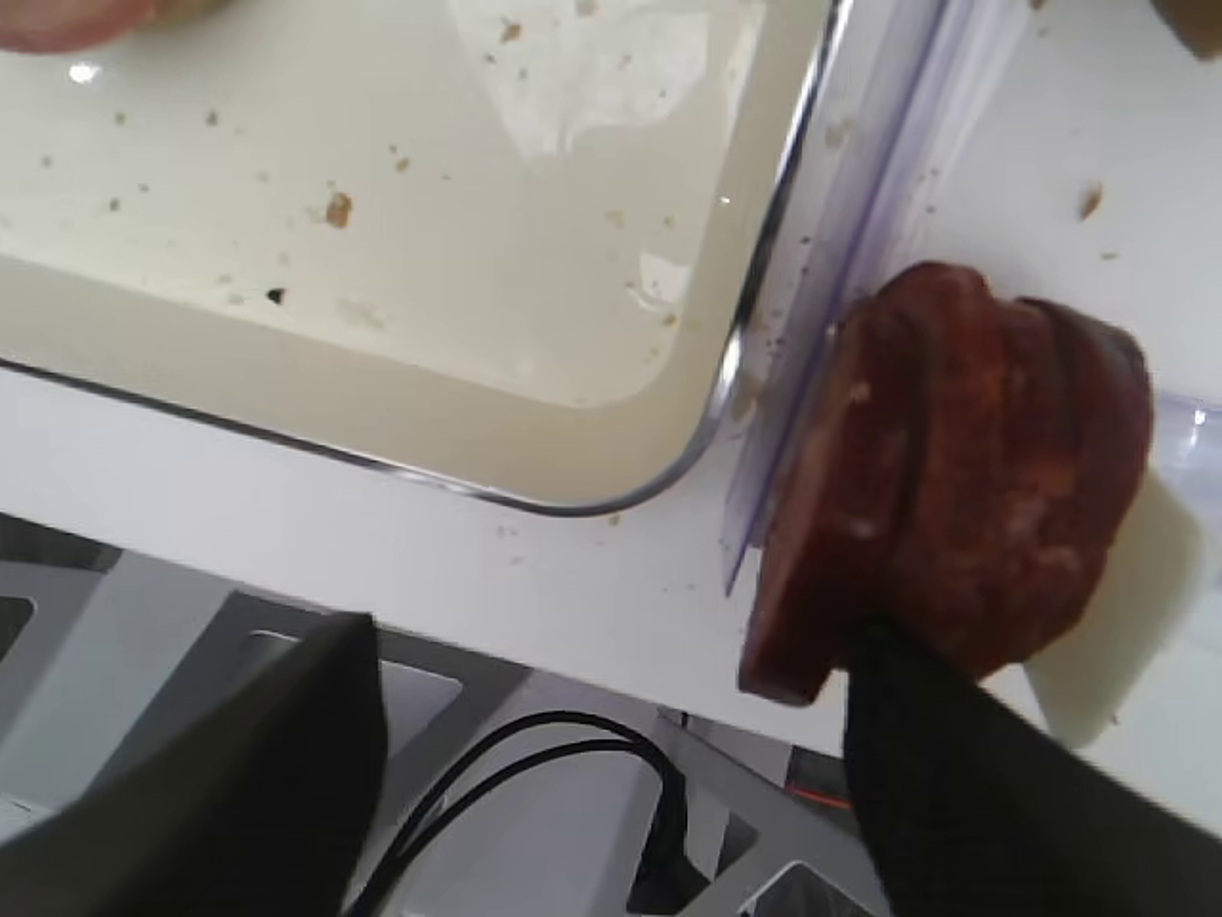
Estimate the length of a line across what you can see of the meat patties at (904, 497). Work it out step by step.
Real size ≈ 4.3 cm
Opposite edges: (794, 454), (1100, 575)
Size in the image = sqrt((1100 - 794)^2 + (575 - 454)^2) = 329 px
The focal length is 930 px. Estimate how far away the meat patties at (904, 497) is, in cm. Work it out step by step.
Depth = focal length * real size / size in the image = 930 * 4.3 / 329 = 12.2 cm
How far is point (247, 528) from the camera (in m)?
0.219
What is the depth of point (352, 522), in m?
0.213
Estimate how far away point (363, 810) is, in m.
0.102
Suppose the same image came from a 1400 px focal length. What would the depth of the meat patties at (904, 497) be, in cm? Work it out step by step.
Depth = focal length * real size / size in the image = 1400 * 4.3 / 329 = 18.3 cm
